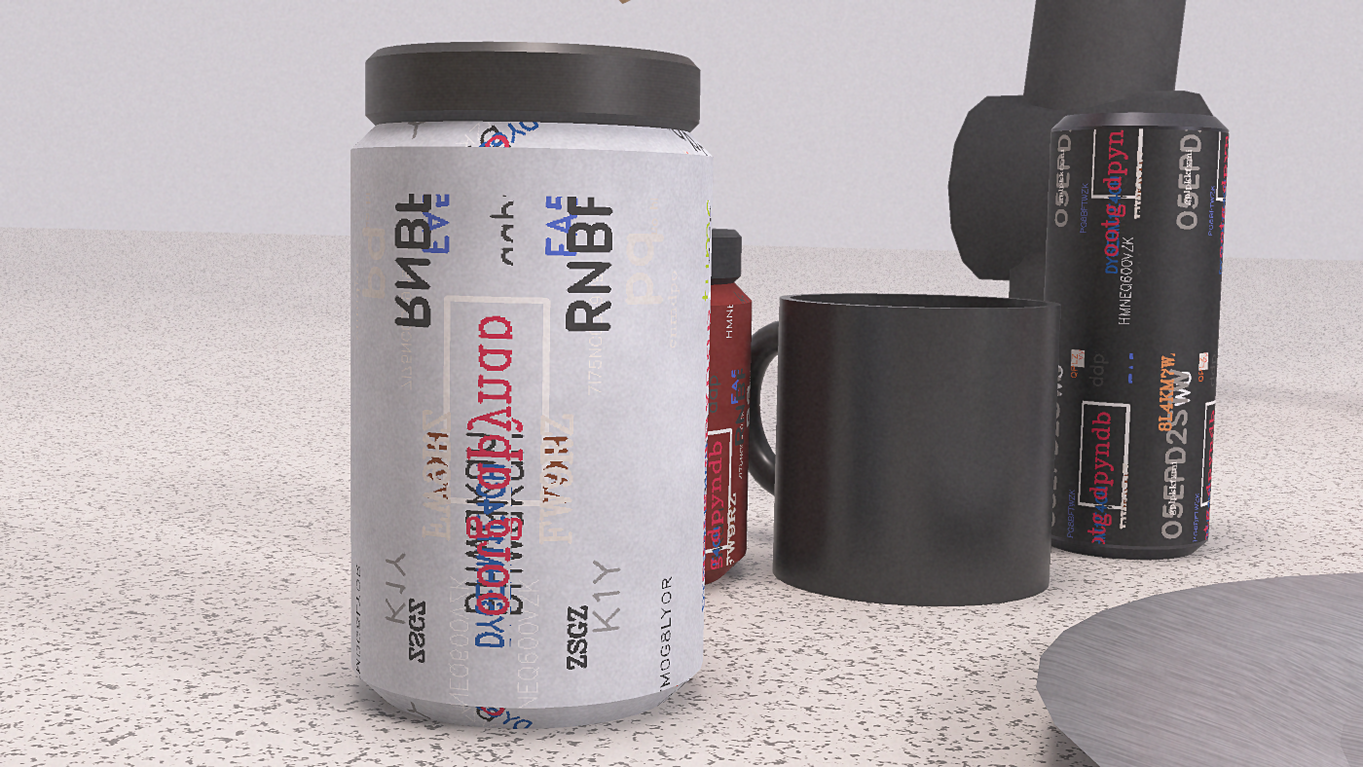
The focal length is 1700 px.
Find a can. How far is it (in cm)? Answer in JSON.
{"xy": [1135, 328], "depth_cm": 50.4}
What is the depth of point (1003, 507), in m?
0.45
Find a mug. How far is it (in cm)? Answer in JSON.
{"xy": [910, 446], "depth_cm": 44.4}
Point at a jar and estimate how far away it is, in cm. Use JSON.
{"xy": [529, 382], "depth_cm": 32.3}
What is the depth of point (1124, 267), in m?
0.50
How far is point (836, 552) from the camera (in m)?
0.46
